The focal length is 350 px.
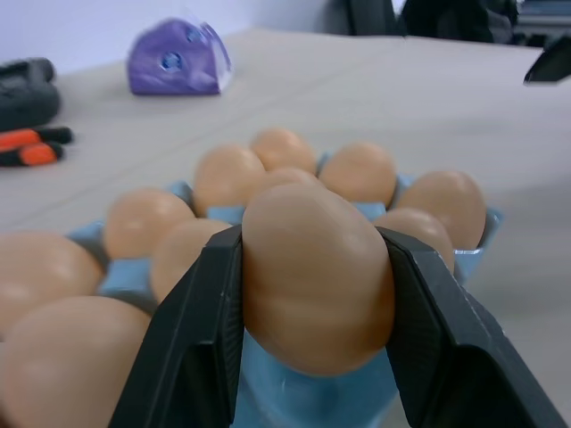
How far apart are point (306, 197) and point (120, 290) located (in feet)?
0.275

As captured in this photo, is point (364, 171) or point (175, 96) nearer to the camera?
point (364, 171)

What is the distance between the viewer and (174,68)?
1.349ft

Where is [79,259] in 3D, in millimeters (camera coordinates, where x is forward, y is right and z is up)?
(129, -76, -17)

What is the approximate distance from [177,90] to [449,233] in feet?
1.281

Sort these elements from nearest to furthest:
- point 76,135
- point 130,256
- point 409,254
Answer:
point 409,254 < point 130,256 < point 76,135

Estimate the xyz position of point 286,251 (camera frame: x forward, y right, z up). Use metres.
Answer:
(0.078, 0.000, -0.008)

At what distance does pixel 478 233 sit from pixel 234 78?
1.486 feet

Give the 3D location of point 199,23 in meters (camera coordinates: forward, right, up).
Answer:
(0.403, -0.099, 0.222)

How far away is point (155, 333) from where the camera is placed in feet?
0.204

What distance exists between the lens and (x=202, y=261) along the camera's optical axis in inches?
2.88

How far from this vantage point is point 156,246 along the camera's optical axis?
0.134 meters

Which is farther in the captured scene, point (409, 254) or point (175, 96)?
point (175, 96)

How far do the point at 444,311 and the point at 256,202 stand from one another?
49 millimetres

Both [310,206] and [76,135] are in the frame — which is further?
[76,135]

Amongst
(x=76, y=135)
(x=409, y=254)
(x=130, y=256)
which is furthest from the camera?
(x=76, y=135)

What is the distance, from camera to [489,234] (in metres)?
0.167

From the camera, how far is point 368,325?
0.077 metres

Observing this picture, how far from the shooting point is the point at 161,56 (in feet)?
1.325

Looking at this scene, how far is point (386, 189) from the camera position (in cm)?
18.0

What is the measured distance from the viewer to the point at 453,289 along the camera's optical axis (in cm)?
6.7

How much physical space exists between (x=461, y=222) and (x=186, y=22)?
1.267 feet

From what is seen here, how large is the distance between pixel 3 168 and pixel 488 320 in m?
0.395
